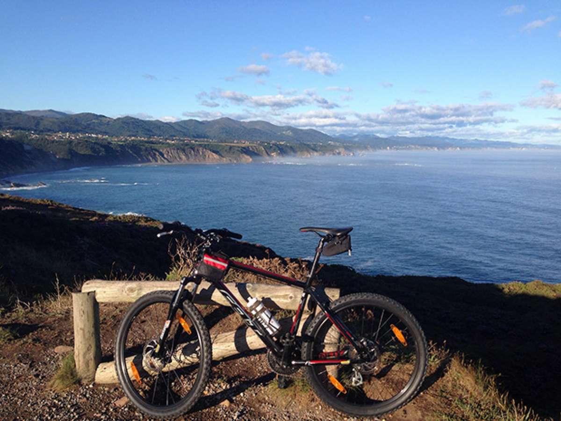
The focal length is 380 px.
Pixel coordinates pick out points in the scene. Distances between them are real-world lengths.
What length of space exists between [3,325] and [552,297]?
109 ft

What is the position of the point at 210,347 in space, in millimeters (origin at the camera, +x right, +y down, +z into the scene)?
(-678, 1326, 3715)

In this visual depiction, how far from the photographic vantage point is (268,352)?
393cm

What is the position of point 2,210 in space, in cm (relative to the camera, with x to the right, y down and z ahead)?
(-1594, -1, 2197)

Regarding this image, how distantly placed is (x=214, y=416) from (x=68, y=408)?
1531 millimetres

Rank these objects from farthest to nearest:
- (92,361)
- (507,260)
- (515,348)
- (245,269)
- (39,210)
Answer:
1. (507,260)
2. (39,210)
3. (515,348)
4. (92,361)
5. (245,269)

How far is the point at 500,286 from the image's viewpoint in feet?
104

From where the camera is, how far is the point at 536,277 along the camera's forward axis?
126 ft

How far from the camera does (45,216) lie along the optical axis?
24.1 m

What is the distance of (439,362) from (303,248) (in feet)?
137

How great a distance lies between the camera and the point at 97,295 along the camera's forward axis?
441 centimetres

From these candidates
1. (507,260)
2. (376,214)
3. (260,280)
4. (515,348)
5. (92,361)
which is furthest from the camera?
(376,214)

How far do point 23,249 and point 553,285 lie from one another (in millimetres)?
36040

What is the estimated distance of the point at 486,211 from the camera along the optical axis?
6781 centimetres

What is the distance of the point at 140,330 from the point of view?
5.52m

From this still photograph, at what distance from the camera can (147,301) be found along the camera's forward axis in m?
3.93

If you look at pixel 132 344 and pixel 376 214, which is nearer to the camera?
pixel 132 344

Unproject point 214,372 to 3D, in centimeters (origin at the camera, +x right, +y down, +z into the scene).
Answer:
(-78, 191, 453)

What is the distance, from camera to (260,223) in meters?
58.4

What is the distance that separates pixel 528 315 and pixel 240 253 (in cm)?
2163

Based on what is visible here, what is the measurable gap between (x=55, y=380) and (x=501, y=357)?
14171 millimetres

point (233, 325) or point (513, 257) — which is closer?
point (233, 325)

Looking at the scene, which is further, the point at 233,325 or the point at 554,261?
the point at 554,261
